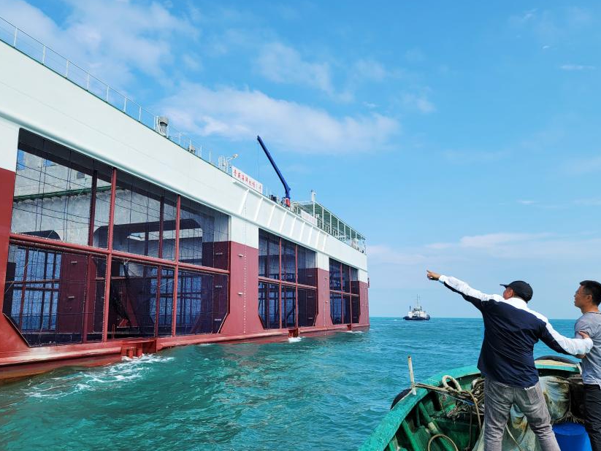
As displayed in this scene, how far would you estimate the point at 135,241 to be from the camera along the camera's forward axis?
28.8m

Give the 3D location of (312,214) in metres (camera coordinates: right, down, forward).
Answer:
(1.12, -1.08, 38.72)

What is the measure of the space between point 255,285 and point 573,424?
19.2 metres

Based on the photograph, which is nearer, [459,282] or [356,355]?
[459,282]

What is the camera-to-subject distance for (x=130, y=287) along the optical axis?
23.6 meters

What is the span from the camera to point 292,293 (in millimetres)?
41734

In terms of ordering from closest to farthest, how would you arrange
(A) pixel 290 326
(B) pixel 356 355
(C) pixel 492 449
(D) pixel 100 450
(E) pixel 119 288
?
(C) pixel 492 449 < (D) pixel 100 450 < (B) pixel 356 355 < (E) pixel 119 288 < (A) pixel 290 326

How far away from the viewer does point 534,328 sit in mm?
3468

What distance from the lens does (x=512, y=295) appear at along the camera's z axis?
380 centimetres

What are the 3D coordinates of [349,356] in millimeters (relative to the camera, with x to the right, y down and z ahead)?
(2346, 6329, 19044)

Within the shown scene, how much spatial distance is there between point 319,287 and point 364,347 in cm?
989

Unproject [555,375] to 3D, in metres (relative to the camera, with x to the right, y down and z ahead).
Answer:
(3.59, 2.12, 5.64)

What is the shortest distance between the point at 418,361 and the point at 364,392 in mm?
9641

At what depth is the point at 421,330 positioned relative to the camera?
177 feet

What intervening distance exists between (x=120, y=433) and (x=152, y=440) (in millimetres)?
720

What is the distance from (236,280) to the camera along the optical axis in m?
20.9

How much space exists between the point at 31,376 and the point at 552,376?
1206 centimetres

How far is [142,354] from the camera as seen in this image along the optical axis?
1473cm

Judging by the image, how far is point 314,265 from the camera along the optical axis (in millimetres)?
33936

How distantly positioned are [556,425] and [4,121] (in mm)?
13815

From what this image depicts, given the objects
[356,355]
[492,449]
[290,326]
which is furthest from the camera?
[290,326]

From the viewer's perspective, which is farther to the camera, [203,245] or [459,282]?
[203,245]

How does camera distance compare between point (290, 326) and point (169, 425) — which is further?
point (290, 326)
